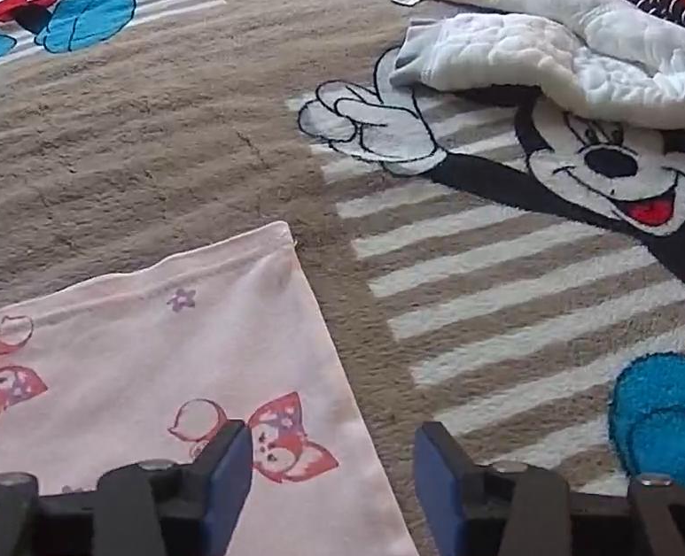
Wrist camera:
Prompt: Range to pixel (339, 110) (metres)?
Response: 0.343 m

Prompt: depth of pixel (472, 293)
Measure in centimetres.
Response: 26.0 cm

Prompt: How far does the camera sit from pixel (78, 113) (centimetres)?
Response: 34.7 cm

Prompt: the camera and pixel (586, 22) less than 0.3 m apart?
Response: No

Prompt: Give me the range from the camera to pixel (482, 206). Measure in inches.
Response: 11.6 in

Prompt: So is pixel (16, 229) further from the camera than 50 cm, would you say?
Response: No

